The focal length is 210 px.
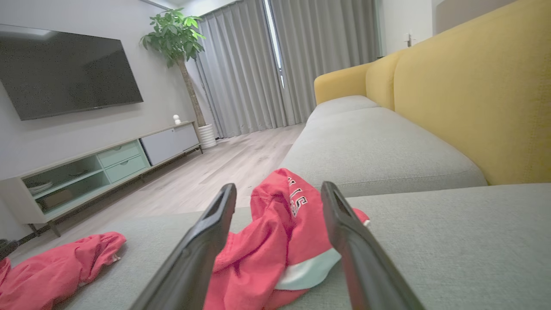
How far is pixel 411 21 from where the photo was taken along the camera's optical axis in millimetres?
1664

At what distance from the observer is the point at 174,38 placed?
9.130 feet

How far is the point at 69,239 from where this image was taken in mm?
1425

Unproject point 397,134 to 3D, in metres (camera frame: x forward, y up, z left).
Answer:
(0.728, 0.128, -0.419)

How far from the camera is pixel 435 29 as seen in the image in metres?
1.333

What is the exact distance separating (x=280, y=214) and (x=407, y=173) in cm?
43.0

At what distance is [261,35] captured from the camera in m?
3.310

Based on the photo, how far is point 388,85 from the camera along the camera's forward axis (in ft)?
4.628

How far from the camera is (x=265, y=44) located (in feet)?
10.995

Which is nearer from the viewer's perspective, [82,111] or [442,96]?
[442,96]

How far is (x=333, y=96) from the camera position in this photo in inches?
102.40

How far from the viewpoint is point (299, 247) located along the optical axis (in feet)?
0.692

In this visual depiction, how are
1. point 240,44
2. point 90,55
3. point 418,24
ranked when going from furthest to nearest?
point 240,44
point 90,55
point 418,24

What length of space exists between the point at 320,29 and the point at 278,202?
3615mm

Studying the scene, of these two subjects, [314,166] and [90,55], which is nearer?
[314,166]

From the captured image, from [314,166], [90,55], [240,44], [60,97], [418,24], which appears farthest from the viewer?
[240,44]

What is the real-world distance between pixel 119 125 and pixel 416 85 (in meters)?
2.768

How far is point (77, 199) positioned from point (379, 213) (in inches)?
89.66

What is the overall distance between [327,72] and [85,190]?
3.362 meters

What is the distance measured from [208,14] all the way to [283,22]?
4.174 ft

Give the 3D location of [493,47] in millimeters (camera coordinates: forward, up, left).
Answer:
(447, 280, -489)

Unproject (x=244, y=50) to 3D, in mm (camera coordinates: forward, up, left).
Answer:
(3456, 1993, 511)
